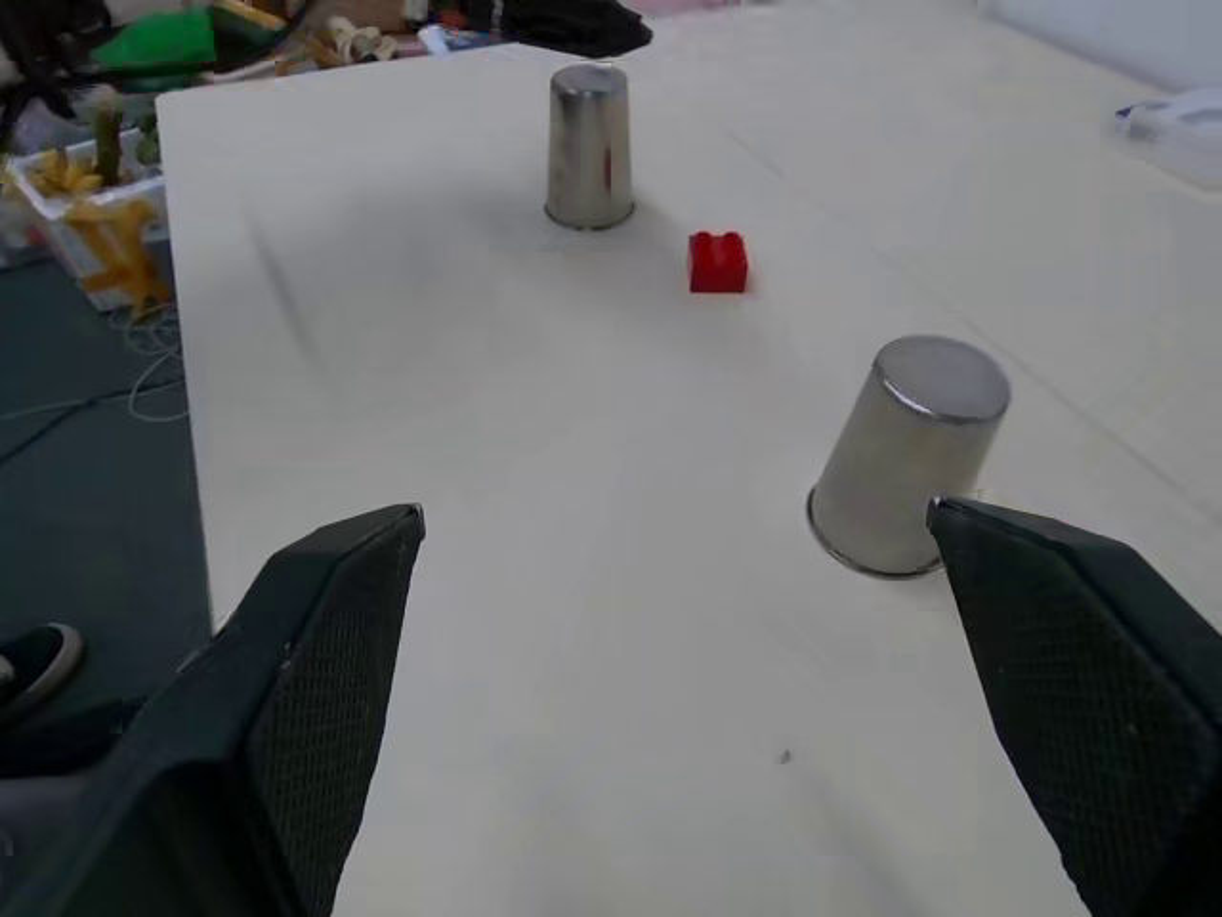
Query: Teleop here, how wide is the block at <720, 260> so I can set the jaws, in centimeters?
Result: Just about 3.2 centimeters.
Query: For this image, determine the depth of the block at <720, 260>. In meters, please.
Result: The depth is 0.413 meters.
